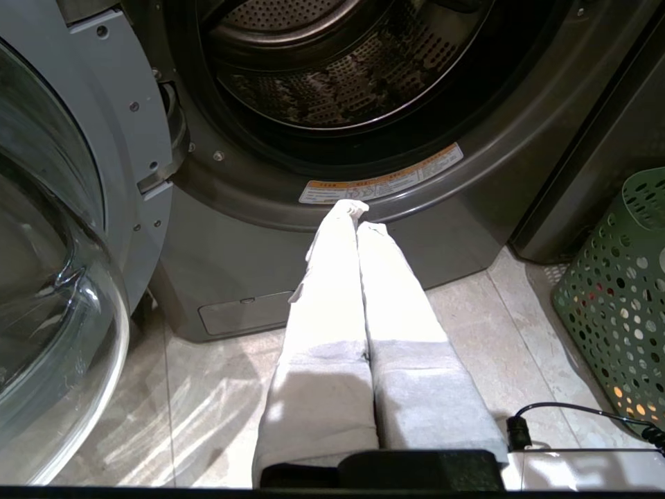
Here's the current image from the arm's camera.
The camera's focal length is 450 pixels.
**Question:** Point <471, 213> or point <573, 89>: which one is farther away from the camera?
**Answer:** Point <471, 213>, it's more distant.

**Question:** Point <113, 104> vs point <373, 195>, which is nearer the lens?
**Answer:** That's point <113, 104>.

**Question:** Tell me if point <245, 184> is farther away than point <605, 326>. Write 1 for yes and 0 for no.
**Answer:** 0

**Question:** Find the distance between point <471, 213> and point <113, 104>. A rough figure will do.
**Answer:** Best guess: 58 centimetres.

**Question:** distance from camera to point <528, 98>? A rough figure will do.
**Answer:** Maybe 62 centimetres.

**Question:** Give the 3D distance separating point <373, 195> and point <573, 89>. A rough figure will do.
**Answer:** Close to 30 centimetres.

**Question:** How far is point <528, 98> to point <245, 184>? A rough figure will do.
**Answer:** About 40 centimetres apart.

